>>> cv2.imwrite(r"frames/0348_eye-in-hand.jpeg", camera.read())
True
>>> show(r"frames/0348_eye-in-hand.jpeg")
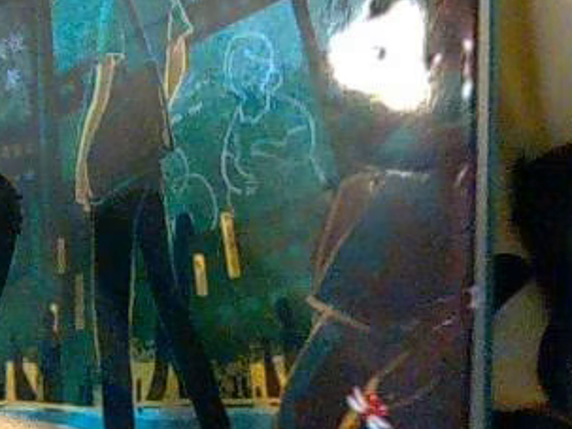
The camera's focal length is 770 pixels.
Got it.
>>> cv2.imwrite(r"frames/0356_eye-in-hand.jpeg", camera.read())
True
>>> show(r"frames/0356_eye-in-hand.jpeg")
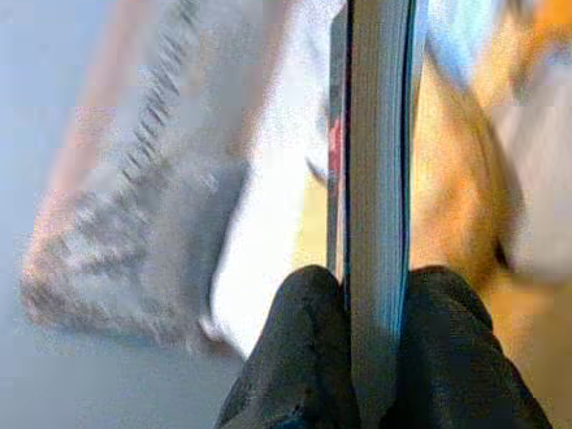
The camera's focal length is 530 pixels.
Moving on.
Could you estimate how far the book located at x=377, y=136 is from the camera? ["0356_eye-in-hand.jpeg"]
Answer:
72 mm.
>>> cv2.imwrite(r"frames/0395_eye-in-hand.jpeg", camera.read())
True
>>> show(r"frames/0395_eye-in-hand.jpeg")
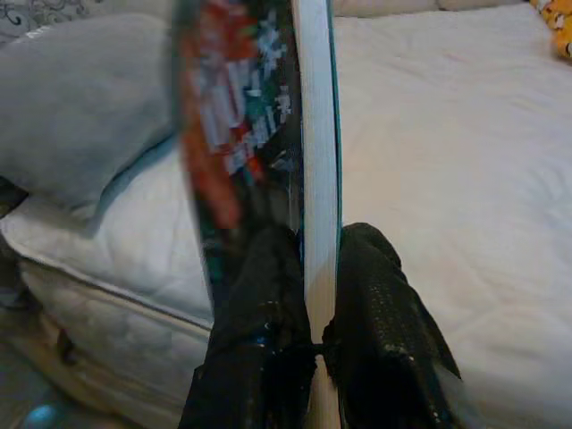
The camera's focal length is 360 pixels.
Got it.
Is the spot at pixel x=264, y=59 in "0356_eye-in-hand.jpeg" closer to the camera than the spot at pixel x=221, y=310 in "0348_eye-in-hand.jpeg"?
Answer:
Nope.
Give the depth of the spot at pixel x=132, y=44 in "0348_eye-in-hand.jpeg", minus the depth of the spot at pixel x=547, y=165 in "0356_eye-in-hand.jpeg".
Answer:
-104 mm.
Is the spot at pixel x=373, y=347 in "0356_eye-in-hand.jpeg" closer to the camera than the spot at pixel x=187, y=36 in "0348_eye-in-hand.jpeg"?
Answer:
Yep.
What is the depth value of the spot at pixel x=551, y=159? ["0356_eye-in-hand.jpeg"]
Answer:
217 mm.
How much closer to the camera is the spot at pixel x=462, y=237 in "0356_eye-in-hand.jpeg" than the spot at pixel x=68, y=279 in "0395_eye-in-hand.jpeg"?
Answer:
223 mm.
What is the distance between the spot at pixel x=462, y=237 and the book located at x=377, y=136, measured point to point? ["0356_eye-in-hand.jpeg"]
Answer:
200 mm.
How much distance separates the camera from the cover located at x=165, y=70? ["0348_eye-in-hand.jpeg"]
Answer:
111 mm.
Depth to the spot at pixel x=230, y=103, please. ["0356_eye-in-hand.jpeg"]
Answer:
881 mm.
